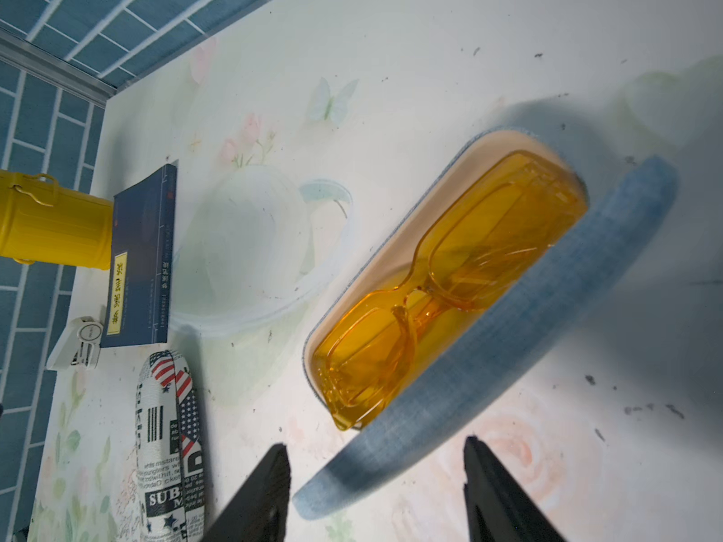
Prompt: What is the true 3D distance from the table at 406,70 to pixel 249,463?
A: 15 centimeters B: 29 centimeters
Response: B

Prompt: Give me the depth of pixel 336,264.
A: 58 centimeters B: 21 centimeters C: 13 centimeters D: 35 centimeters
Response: B

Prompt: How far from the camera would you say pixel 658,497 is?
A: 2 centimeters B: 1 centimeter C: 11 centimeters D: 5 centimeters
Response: C

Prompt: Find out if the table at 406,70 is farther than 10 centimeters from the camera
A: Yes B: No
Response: A

